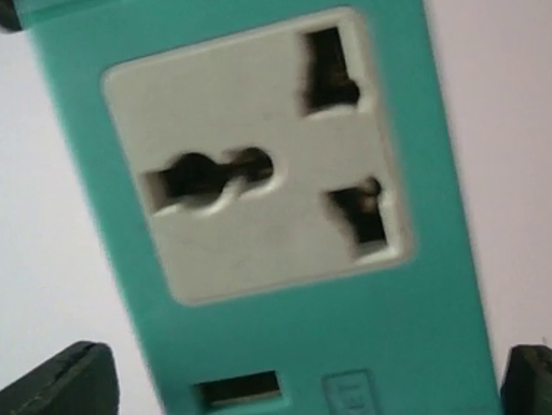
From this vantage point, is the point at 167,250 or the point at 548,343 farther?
the point at 548,343

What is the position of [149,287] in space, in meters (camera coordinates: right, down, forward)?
(-0.018, 0.011, 0.083)

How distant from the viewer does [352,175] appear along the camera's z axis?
0.246 feet

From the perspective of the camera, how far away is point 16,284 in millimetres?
631

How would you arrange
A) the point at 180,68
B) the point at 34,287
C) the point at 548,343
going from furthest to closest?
the point at 34,287, the point at 548,343, the point at 180,68

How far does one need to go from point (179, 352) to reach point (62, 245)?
1.889 ft

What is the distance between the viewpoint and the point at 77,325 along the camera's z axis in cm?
61.0

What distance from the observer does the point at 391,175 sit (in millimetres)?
75

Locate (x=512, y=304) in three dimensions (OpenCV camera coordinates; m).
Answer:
(0.226, 0.092, 0.544)

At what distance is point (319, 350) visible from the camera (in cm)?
8.3

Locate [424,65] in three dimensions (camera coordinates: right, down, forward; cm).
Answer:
(1.9, -1.8, 7.1)

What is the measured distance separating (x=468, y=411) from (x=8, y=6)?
0.274 ft

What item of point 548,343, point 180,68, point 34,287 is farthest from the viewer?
point 34,287

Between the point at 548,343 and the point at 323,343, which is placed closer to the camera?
the point at 323,343

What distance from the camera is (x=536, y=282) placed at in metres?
0.539

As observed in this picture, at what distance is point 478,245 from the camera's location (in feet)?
1.830

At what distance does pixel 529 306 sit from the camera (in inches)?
21.24

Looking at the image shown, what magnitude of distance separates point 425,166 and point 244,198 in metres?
0.024

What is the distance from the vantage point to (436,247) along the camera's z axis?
3.06 inches

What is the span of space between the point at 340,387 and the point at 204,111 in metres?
0.044

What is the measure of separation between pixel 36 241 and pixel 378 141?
0.617 meters

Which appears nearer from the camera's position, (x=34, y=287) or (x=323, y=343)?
(x=323, y=343)
